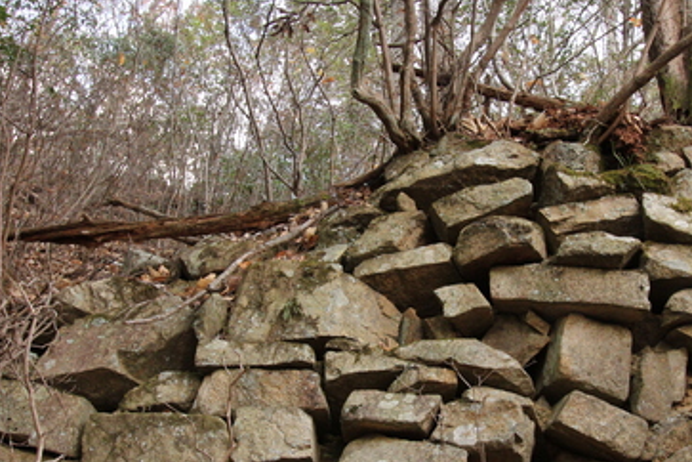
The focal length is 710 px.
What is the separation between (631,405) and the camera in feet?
12.4

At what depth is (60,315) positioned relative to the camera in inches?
188

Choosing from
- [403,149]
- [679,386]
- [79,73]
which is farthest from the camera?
[79,73]

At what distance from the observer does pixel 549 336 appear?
414 cm

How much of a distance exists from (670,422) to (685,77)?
11.0 feet

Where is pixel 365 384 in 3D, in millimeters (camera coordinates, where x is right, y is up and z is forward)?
(110, -863, 3941)

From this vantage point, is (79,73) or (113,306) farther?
(79,73)

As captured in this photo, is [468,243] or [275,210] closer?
[468,243]

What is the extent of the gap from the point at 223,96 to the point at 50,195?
213 inches

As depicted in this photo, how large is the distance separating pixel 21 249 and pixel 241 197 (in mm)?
4645

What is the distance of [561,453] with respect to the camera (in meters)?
3.75

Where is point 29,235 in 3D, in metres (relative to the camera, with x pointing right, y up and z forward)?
(-2.36, -0.05, 5.55)

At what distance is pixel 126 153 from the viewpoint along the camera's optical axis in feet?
27.7

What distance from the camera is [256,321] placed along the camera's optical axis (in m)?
4.40

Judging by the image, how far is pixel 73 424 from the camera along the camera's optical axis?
4.08 meters

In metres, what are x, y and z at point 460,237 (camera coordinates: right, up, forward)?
(0.74, -0.05, 4.53)

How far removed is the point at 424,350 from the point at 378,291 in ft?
2.25

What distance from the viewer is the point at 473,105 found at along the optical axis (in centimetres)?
607

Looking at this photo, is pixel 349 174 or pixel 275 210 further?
pixel 349 174

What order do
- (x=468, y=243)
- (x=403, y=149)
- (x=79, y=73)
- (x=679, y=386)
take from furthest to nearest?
(x=79, y=73), (x=403, y=149), (x=468, y=243), (x=679, y=386)

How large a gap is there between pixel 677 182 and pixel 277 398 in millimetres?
3017

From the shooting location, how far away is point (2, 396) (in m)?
4.14

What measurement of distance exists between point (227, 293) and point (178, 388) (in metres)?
0.88
